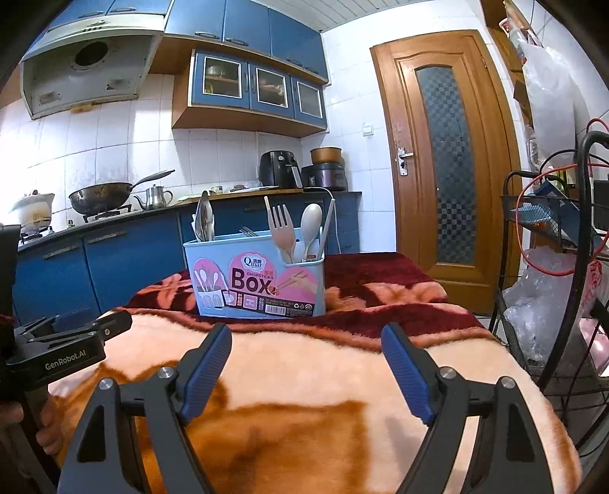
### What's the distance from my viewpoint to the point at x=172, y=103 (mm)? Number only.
1003

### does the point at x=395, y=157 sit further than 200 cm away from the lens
No.

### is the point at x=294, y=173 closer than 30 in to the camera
No.

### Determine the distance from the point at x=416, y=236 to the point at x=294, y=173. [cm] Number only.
83.6

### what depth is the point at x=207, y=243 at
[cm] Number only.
28.0

